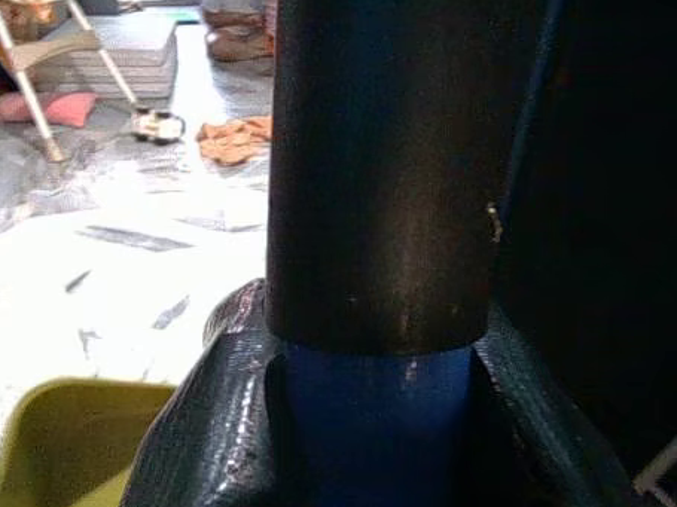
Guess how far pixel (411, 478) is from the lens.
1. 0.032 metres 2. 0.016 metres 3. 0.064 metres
3. 0.064 metres

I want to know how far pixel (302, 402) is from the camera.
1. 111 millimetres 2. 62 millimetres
2. 62 millimetres

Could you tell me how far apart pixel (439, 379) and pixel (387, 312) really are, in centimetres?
0.9 centimetres.

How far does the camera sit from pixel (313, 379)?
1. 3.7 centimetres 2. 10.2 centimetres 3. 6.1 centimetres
3. 6.1 centimetres

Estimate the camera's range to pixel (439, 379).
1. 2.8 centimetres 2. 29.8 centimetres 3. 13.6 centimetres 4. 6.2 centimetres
4. 6.2 centimetres

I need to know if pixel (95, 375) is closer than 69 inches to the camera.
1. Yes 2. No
1. Yes

